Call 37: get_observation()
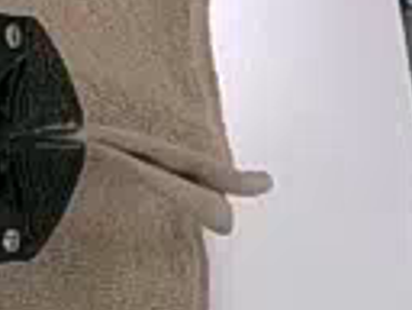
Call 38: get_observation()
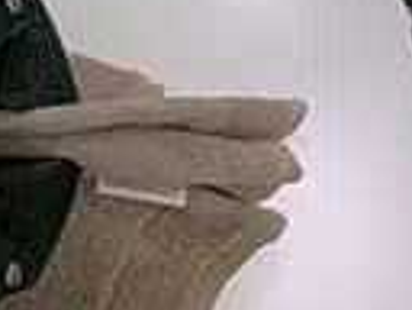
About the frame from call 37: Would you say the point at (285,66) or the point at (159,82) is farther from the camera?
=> point at (285,66)
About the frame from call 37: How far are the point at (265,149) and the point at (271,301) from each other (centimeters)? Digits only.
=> 7.9
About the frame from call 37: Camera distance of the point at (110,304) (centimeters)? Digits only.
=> 27.5
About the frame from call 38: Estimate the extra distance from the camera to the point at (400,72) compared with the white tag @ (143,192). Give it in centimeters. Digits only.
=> 18.6
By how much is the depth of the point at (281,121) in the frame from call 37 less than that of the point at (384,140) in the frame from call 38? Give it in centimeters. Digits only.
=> 6.4
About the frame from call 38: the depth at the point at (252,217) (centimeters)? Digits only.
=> 33.7
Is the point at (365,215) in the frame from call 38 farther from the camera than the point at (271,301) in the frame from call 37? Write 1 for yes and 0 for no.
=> 1
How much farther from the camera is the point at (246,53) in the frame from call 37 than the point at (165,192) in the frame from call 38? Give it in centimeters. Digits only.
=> 6.2
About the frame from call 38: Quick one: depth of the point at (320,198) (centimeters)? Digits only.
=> 39.4
